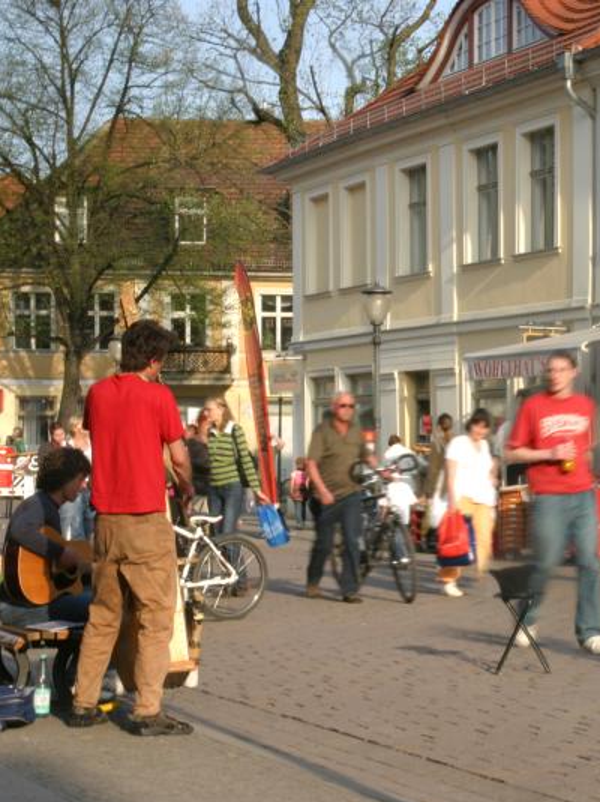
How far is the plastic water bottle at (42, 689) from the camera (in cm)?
865.6
